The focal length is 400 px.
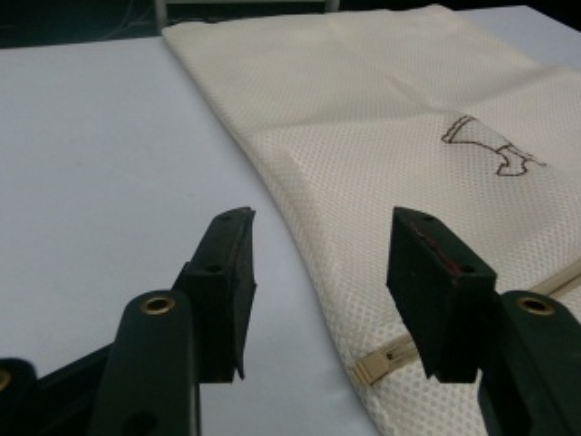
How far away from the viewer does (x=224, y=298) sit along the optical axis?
2.95 inches

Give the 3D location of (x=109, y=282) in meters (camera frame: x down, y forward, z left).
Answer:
(0.034, 0.206, 0.096)

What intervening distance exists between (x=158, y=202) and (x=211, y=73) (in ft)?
0.506

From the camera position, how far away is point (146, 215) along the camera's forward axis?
0.239m

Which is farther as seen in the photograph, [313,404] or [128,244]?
[128,244]

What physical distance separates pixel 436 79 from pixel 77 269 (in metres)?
0.364

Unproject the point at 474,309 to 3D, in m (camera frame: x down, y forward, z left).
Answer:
(0.017, 0.075, -0.035)

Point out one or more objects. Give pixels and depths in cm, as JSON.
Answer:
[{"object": "bag", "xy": [462, 182], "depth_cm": 28.9}, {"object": "beige zipper", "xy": [382, 360], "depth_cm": 17.7}]

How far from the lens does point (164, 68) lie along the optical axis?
13.85 inches

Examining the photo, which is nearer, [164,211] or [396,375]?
[396,375]

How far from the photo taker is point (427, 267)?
0.084m

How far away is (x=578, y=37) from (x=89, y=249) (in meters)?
0.649

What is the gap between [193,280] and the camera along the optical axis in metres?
0.074

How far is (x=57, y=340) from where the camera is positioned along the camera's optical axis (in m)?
0.183

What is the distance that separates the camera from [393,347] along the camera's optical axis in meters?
0.181

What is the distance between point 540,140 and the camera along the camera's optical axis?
342 millimetres

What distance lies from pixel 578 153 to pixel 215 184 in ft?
1.004

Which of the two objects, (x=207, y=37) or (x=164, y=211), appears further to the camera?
(x=207, y=37)
